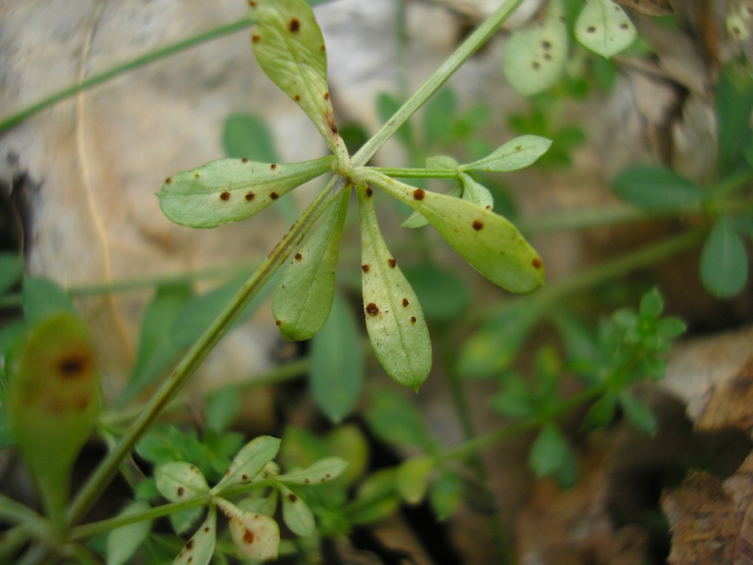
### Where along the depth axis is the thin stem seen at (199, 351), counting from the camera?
approx. 6.3 cm

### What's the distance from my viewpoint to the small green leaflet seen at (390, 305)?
approx. 6.6 cm

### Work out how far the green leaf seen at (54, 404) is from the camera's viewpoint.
approx. 5.7 cm

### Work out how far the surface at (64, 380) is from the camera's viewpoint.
approx. 5.6 cm

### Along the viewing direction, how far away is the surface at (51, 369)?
approx. 5.6 cm

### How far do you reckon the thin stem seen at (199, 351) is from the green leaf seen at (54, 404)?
approx. 1.1 cm

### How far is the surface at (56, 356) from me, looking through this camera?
approx. 5.6 cm

